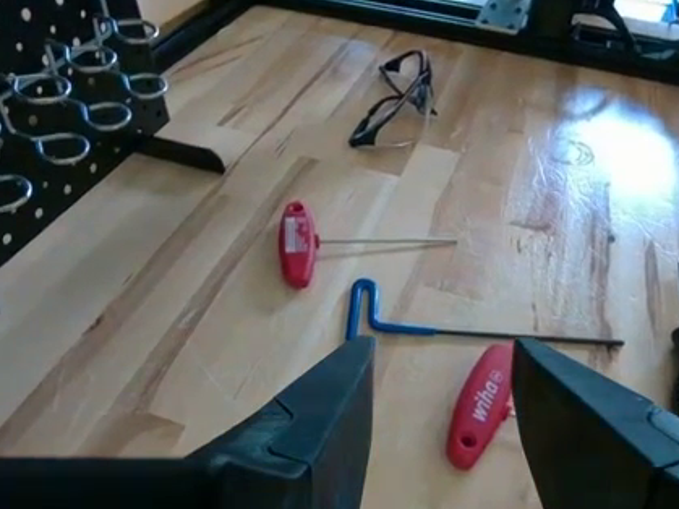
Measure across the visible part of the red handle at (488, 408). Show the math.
True size ≈ 2.7 cm
Endpoints: (459, 394), (505, 417)
Size in pixels = √((505 − 459)² + (417 − 394)²) = 51 px
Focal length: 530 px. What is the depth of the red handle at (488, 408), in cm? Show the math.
Depth = focal length × true size / size in pixels = 530 × 2.7 / 51 = 28.1 cm
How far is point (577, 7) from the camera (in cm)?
57.0
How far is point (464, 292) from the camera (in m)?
0.347
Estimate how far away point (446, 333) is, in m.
0.322
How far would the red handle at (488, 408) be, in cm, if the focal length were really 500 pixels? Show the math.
Depth = focal length × true size / size in pixels = 500 × 2.7 / 51 = 26.5 cm
